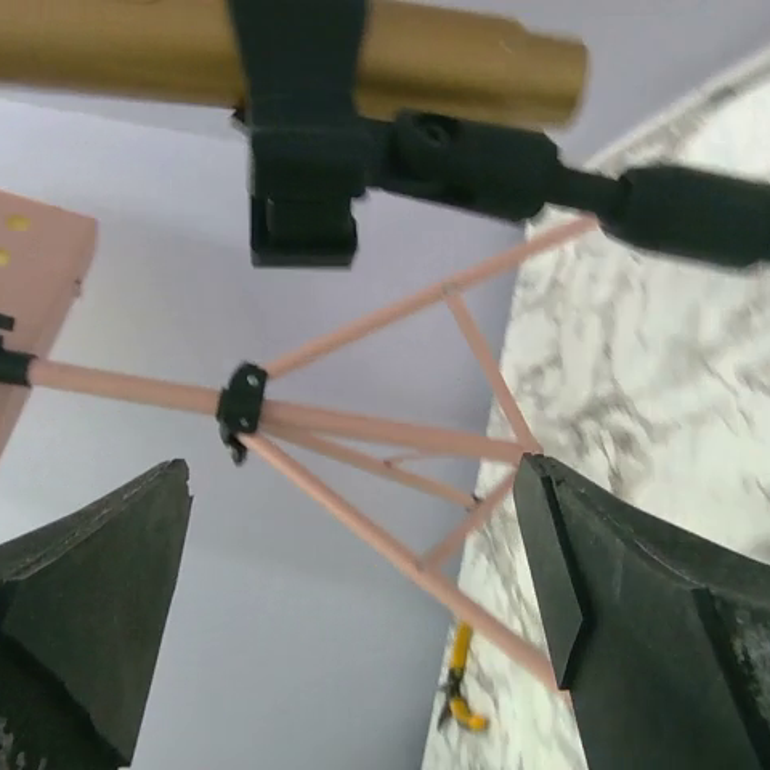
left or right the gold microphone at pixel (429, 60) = right
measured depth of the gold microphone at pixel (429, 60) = 15 centimetres
